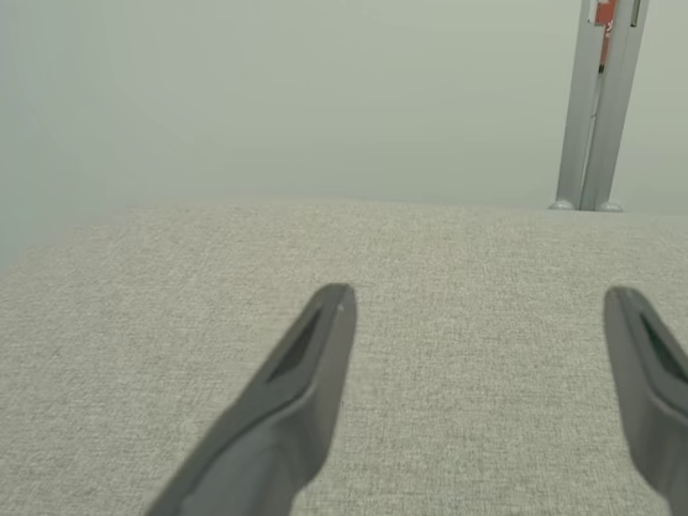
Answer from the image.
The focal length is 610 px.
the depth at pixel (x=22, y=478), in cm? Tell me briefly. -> In camera coordinates, pixel (x=22, y=478) has a depth of 26.3 cm.
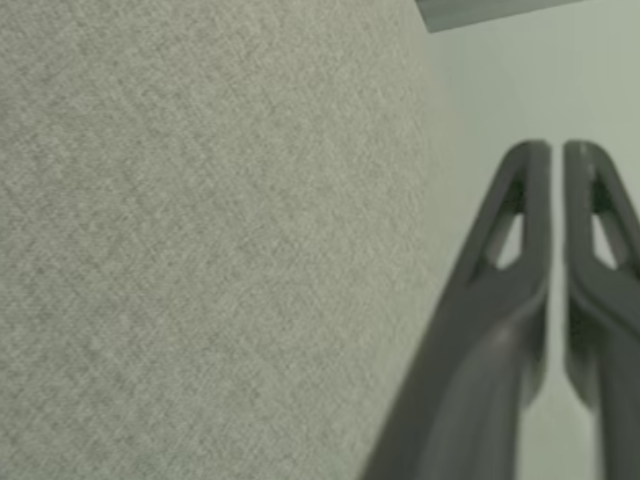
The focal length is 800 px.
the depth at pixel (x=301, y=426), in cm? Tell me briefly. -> In camera coordinates, pixel (x=301, y=426) has a depth of 27.5 cm.
